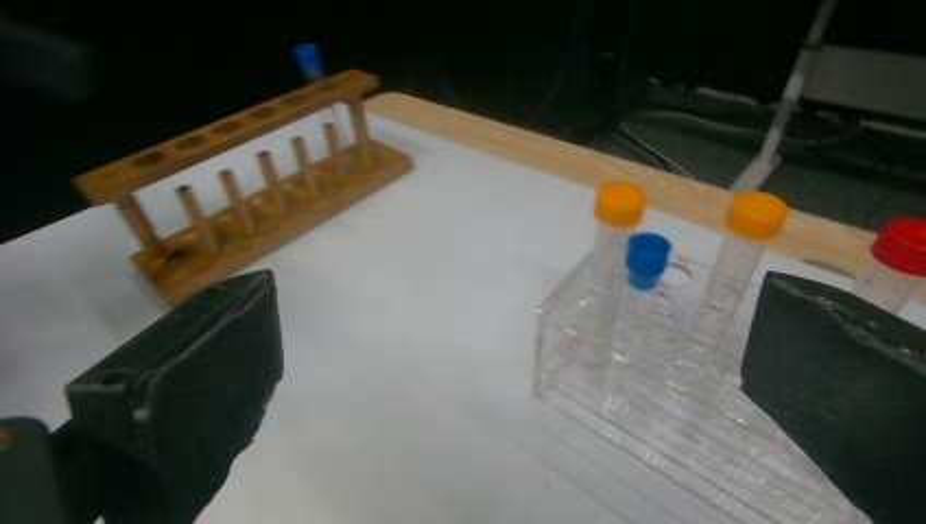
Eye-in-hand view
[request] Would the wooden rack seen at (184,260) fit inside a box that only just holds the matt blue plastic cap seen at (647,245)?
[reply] no
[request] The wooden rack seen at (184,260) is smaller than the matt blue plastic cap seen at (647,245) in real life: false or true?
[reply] false
